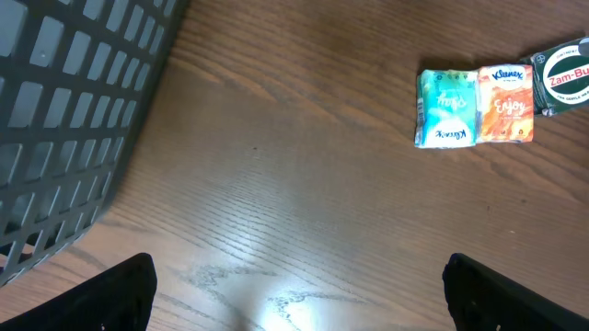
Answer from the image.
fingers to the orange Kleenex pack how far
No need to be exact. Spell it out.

twenty-nine centimetres

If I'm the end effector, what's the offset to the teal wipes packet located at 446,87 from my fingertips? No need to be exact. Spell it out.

right fourteen centimetres, up two centimetres and forward twenty-two centimetres

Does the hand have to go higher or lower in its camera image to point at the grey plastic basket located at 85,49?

up

